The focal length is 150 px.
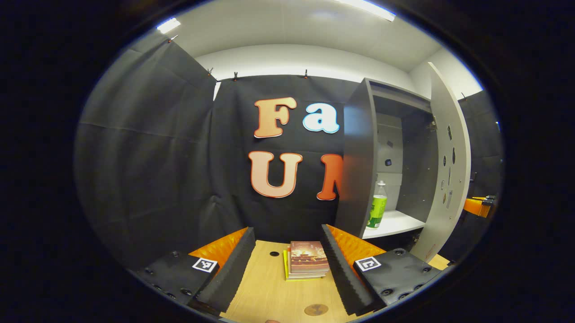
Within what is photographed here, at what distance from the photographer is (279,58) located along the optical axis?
1.041 m

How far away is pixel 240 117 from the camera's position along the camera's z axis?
935 mm

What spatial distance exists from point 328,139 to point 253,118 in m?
0.524

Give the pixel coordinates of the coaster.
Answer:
[316, 309]

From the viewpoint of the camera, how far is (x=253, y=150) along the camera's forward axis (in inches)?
36.03

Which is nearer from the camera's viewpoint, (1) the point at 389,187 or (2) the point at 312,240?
(1) the point at 389,187

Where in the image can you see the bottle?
(378,205)

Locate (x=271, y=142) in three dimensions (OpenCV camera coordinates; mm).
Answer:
(-99, -160, 902)

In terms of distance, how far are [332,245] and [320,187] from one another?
770mm

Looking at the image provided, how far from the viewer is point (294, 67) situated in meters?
0.983

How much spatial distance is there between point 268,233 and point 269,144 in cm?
69.8

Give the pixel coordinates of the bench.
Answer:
(269, 296)

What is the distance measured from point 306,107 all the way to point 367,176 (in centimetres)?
69.4

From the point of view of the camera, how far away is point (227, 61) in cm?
97.9

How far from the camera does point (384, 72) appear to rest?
49.91 inches

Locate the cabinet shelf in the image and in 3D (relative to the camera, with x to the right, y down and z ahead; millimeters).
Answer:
(395, 222), at (503, 303, 469)

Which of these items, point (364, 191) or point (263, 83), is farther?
point (263, 83)

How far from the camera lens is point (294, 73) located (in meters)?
0.981

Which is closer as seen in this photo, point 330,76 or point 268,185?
point 268,185

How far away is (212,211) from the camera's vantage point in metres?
0.833

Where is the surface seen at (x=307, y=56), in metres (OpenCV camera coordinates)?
(0.214, -1.262, 1.060)
